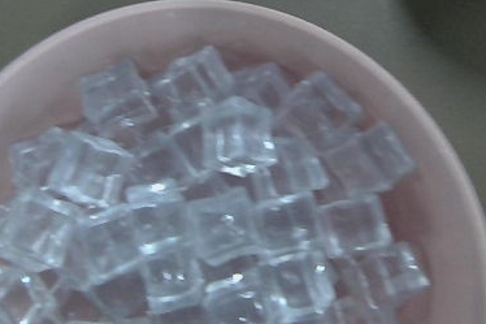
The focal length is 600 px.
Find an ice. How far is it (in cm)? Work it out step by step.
Position in the image: (238, 146)
Opposite edges: (239, 98), (239, 176)
Span in the image = 176 - 98 = 78 px
Physical span ≈ 3.0 cm
Depth = focal length × physical span / span in the image = 600 × 3.0 / 78 = 23.1 cm
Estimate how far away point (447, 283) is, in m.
0.223
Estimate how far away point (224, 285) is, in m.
0.229
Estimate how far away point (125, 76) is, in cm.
23.9
